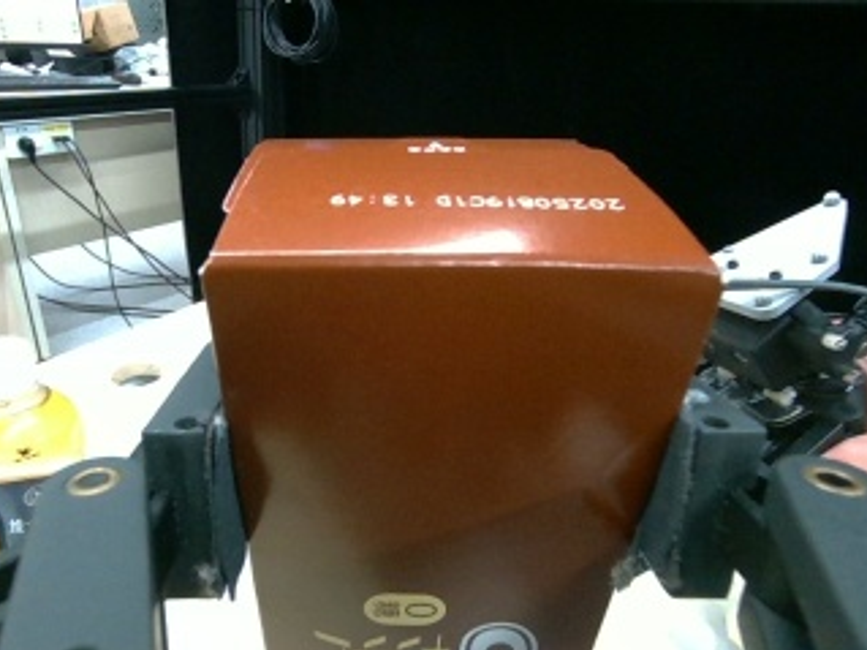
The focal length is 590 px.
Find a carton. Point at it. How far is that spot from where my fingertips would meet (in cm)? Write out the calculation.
Where the fingertips would meet: pixel (424, 366), depth ≈ 11.4 cm
Carton: pixel (452, 409), depth ≈ 7.2 cm
Forward = object depth - fingertip depth = 7.2 - 11.4 = -4.2 cm
Right of the fingertips ≈ 0.0 cm
Down from the fingertips ≈ 0.3 cm
Distance = √(forward² + right² + down²) = √((-4.2)² + 0.0² + 0.3²) = 4.2 cm
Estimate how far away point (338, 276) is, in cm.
6.3
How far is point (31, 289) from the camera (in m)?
1.609
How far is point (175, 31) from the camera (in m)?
1.288
